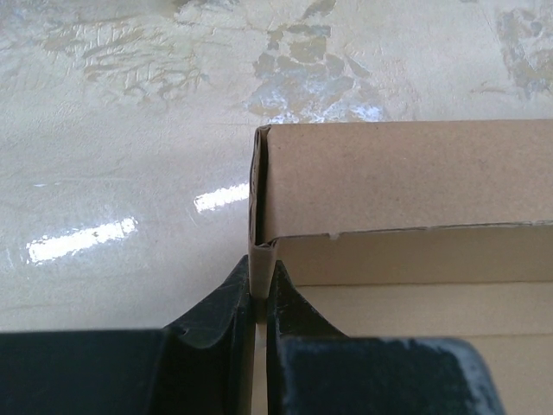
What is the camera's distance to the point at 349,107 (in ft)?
0.799

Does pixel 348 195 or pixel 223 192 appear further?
pixel 223 192

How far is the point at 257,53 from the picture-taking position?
23.3 cm

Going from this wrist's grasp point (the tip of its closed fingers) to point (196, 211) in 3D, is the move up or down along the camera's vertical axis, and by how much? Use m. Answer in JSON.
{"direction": "up", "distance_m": 0.024}

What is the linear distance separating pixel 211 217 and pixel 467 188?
0.493 ft

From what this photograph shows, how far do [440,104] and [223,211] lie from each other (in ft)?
0.615

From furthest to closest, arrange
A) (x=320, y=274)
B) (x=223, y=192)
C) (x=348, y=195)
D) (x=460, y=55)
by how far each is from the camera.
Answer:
(x=460, y=55)
(x=223, y=192)
(x=320, y=274)
(x=348, y=195)

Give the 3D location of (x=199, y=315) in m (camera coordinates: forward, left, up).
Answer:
(0.084, 0.021, -0.026)

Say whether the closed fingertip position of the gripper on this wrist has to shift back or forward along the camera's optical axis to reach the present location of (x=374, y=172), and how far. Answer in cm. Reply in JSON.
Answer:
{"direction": "back", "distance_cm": 4.3}

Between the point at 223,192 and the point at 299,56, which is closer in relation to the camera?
the point at 223,192

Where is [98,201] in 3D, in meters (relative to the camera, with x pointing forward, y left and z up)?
(0.199, 0.109, 0.006)

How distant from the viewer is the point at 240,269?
127 millimetres

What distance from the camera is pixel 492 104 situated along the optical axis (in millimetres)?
273

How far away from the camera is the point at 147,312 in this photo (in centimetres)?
19.8

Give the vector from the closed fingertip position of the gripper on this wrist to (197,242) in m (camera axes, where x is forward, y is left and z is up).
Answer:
(0.061, 0.044, 0.004)

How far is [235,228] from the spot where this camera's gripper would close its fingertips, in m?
0.072

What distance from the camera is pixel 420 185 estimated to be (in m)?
0.103

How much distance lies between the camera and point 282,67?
9.28 inches

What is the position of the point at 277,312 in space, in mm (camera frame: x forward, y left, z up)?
(86, 1, -26)

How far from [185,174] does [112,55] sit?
0.289 feet

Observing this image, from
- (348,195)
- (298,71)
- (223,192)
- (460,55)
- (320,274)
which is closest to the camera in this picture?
(348,195)

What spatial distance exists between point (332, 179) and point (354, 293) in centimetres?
11.2

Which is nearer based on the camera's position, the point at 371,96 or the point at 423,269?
the point at 423,269

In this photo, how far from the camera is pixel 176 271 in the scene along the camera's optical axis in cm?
20.4

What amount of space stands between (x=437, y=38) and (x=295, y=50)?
122 millimetres

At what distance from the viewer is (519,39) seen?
0.944ft

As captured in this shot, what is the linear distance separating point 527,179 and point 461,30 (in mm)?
231
